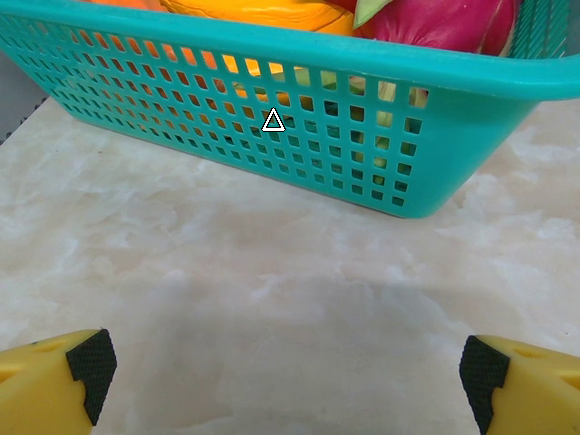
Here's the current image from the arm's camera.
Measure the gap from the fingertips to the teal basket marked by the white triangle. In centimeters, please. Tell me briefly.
Estimated at 11.2 cm.
